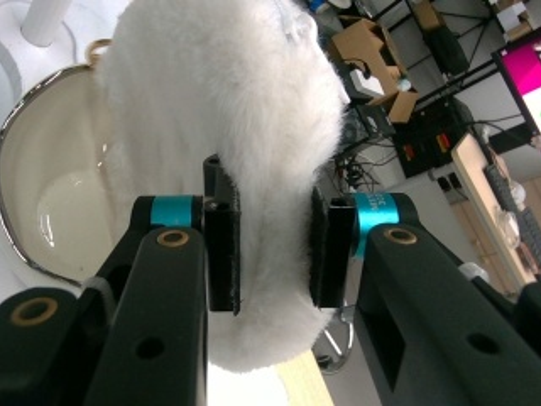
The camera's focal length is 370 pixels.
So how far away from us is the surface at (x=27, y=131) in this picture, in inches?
Roughly 7 inches.
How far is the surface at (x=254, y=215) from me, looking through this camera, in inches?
Approximately 4 inches.
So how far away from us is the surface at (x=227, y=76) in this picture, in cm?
11 centimetres or so.
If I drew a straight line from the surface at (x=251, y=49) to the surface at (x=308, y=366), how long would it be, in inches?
About 13 inches.
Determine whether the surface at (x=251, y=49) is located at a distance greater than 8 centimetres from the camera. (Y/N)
Y.
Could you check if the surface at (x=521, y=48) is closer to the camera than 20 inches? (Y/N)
N.
